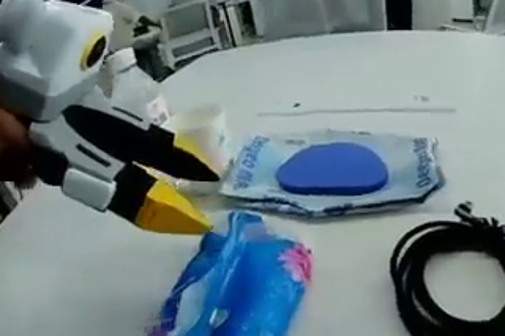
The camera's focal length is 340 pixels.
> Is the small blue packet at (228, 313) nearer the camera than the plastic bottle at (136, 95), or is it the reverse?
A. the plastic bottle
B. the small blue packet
B.
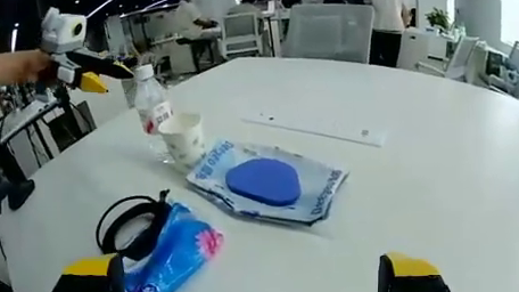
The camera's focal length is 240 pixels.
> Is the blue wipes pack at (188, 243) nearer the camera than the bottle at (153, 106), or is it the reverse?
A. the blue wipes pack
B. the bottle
A.
